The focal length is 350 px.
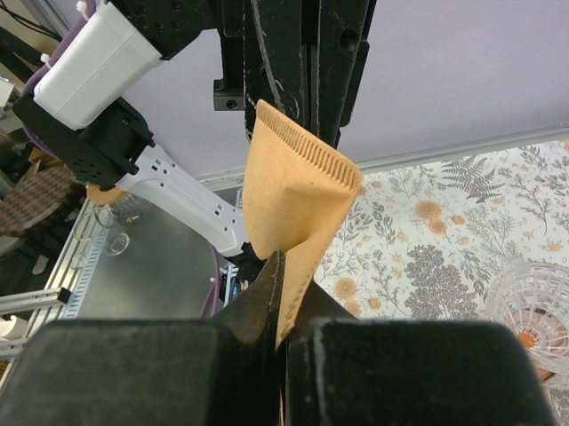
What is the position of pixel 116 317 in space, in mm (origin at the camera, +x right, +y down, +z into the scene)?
(-344, 202, 695)

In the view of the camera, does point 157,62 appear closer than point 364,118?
Yes

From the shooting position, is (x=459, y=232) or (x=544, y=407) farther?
(x=459, y=232)

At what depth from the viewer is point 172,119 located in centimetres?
74.4

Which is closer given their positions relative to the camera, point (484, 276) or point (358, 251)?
point (484, 276)

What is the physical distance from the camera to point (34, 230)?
1220 millimetres

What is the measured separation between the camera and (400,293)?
1.889 feet

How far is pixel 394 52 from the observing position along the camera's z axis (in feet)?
2.052

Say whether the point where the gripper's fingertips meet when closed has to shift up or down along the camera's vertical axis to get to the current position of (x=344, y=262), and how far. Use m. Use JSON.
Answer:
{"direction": "down", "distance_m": 0.064}

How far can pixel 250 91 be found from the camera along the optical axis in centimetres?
17.4

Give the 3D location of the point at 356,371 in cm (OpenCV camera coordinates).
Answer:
(0.6, 1.3, 3.0)

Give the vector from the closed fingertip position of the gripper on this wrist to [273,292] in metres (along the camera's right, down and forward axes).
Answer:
(-0.002, 0.002, -0.052)

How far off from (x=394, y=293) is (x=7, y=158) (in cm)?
265.2

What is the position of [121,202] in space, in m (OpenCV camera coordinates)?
(-0.383, -0.032, 0.796)

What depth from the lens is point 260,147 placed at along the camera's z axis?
0.136 meters

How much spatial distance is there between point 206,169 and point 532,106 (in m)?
0.734

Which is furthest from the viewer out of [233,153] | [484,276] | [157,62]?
[233,153]

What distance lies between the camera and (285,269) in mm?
116

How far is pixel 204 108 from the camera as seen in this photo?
724mm

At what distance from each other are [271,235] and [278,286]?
3.9 centimetres

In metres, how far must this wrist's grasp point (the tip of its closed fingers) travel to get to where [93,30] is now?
0.255

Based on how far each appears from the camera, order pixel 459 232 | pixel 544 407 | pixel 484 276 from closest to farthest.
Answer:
1. pixel 544 407
2. pixel 484 276
3. pixel 459 232

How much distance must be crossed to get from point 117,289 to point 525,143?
90.6 cm

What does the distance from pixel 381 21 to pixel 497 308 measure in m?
0.485

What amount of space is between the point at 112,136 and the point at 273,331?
1.318 ft

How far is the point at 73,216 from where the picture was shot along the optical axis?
1327 mm

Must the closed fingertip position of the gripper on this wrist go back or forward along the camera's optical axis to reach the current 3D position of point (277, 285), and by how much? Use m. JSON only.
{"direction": "back", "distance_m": 0.046}
